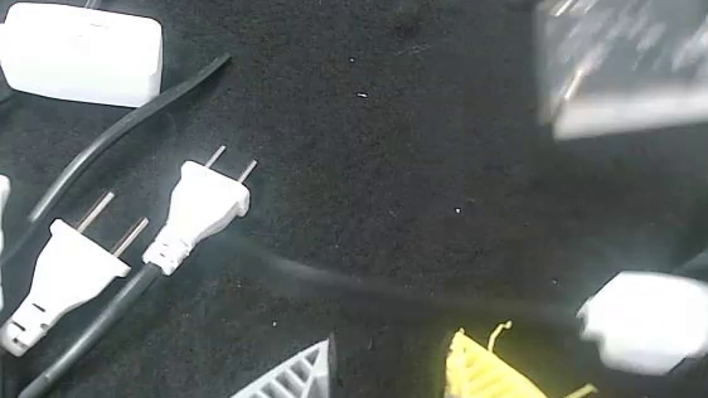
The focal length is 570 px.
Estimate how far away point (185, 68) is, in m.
0.235
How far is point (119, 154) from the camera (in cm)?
21.0
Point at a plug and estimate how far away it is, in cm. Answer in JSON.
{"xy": [208, 199], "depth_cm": 19.2}
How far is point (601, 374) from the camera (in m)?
0.209
